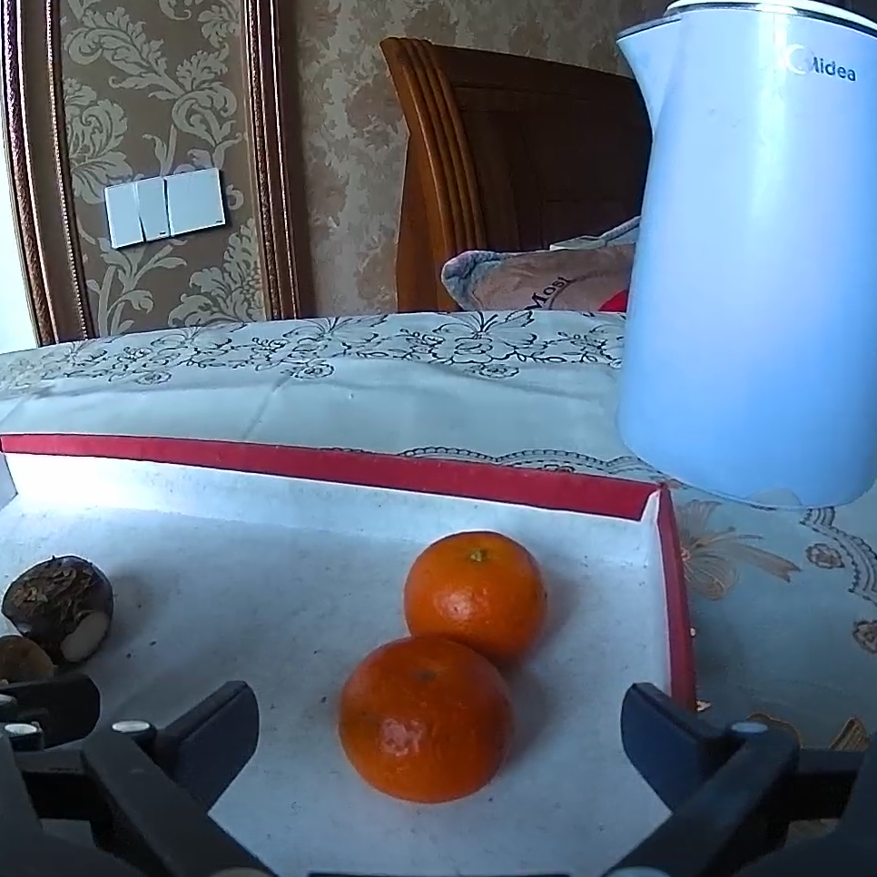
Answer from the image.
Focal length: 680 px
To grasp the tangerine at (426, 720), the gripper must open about 0.04m.
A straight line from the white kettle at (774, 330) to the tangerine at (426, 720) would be 0.22m long.
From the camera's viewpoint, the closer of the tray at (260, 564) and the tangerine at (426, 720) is the tangerine.
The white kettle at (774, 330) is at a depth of 0.26m.
